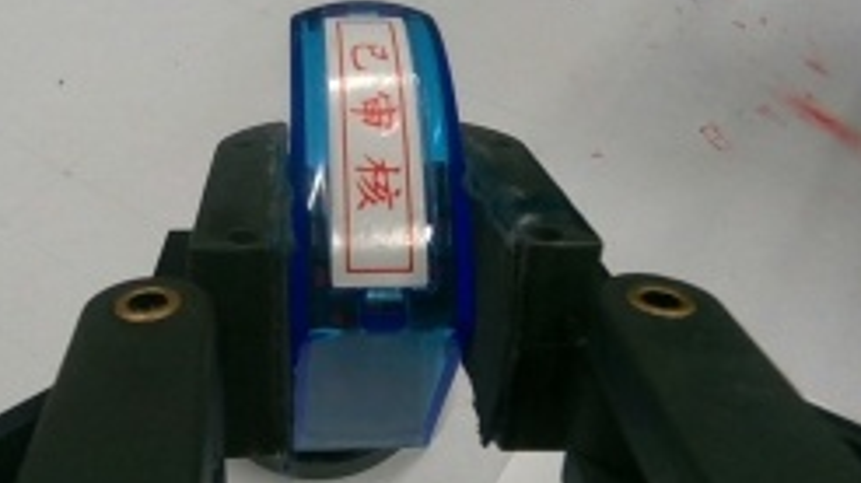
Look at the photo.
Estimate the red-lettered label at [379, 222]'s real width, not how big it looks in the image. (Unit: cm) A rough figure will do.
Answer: 1 cm
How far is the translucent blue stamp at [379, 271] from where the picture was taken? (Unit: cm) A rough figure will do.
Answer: 10 cm
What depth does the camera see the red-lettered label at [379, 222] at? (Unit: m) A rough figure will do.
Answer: 0.10 m
